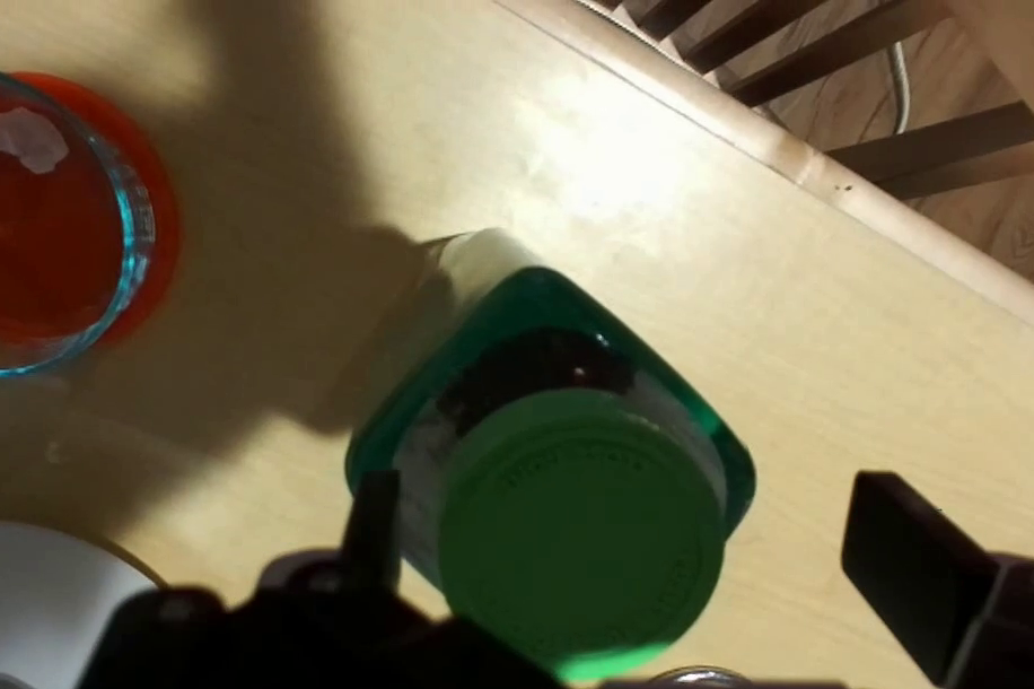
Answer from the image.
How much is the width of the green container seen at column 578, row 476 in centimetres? approximately 8.1 centimeters
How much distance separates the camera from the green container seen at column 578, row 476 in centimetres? approximately 15.4 centimeters
